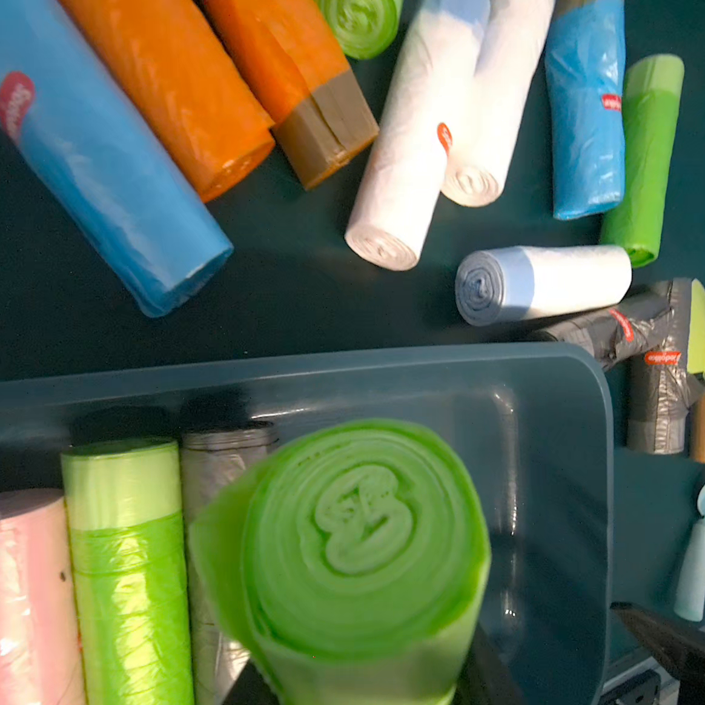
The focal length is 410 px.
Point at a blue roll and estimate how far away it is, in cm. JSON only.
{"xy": [12, 46], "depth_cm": 13.3}
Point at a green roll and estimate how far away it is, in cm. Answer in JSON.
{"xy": [121, 478], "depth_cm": 15.6}
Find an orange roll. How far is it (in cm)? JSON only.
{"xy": [157, 46], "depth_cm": 15.2}
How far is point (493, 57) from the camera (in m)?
0.231
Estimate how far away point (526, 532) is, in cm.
31.5
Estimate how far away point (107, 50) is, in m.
0.151
